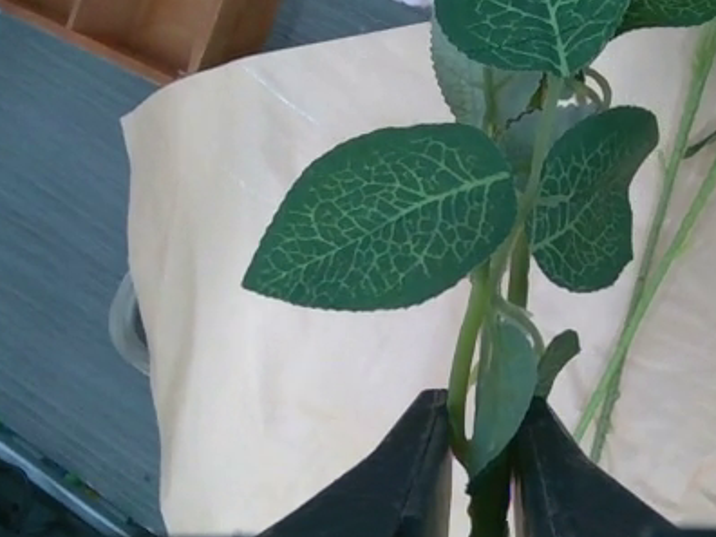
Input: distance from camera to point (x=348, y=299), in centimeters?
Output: 12 centimeters
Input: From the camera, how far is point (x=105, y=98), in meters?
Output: 0.53 meters
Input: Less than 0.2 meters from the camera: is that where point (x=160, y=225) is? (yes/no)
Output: No
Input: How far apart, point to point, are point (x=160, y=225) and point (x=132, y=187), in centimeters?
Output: 4 centimeters
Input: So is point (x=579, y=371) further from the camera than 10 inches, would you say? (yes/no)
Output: Yes
